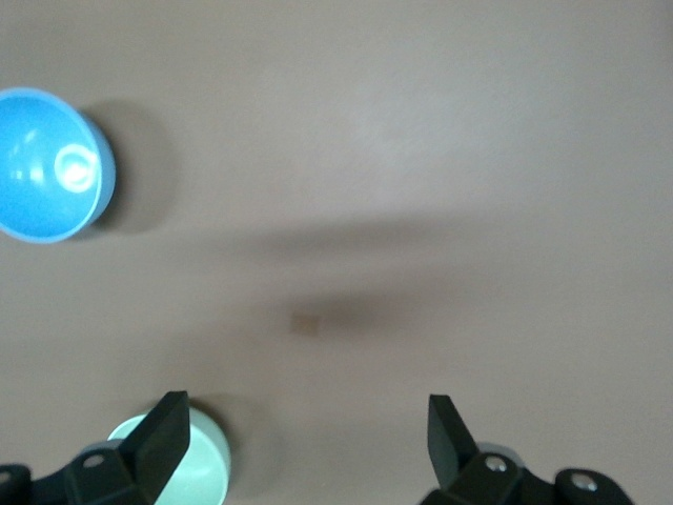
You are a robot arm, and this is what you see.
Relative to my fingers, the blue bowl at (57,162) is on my left.
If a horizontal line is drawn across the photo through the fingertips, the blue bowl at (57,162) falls above it.
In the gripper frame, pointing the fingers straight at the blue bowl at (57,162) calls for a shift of 26.8 cm to the left and 12.3 cm up.
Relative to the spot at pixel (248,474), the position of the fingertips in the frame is higher.
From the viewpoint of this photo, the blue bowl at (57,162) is 40.3 cm away.
